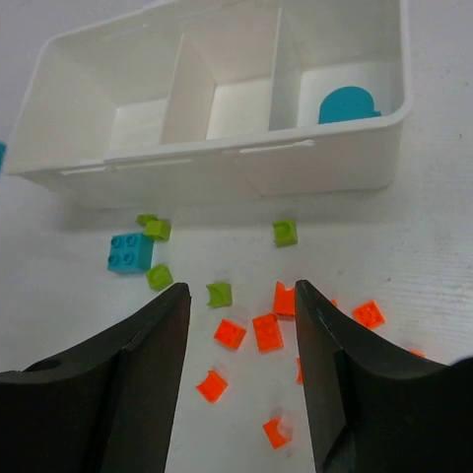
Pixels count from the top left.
Suppose the wrist-camera picture is spun 180 degrees. Of the orange curved lego at pixel (212,388) or the green brick at pixel (160,278), which ends up closer to the image's top?
[a] the green brick [b] the orange curved lego
-> b
If fog creeps into the image from the top edge, which of the orange curved lego at pixel (212,388) or the green brick at pixel (160,278) is swallowed first?
[a] the orange curved lego [b] the green brick
-> b
If a tool must reach the green brick at pixel (160,278) from the side not facing the orange brick at pixel (265,325), is that left or right, from the camera's view?
[a] right [b] left
-> b
From the camera's view, is the claim 'the green brick at pixel (160,278) is not right of the orange brick at pixel (265,325)' mistaken?
[a] no [b] yes
-> a
